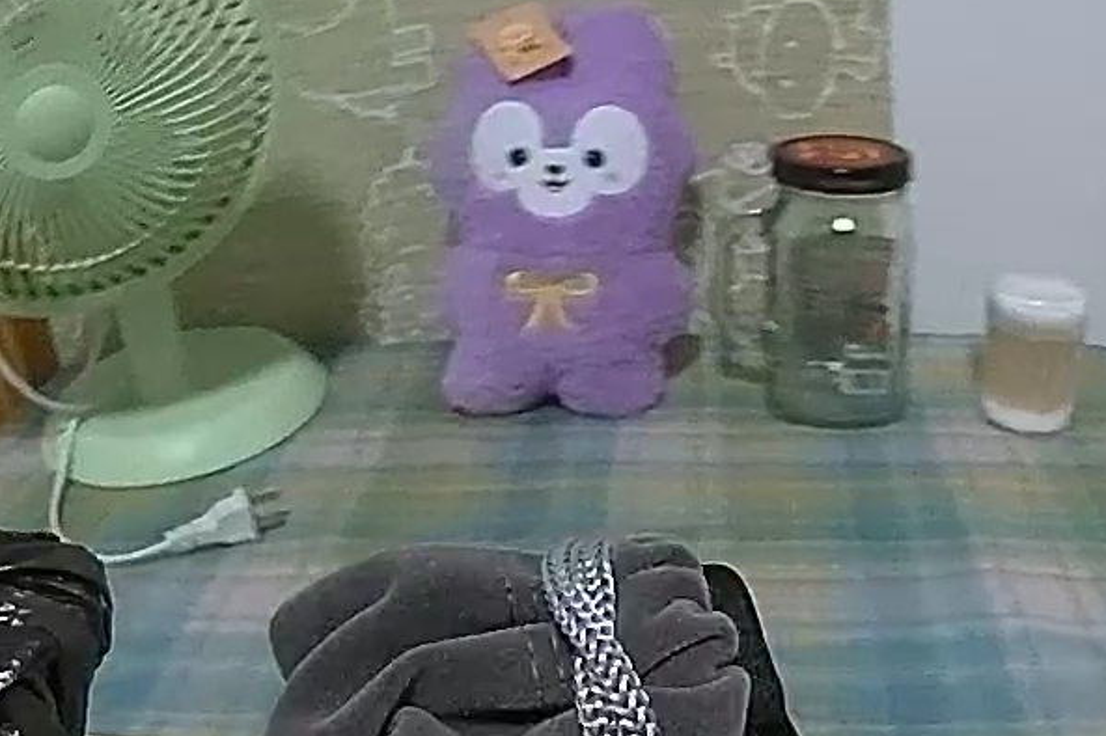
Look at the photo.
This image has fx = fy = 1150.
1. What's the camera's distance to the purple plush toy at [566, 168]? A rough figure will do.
roughly 57 cm
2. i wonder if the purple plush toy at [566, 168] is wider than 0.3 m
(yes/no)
no
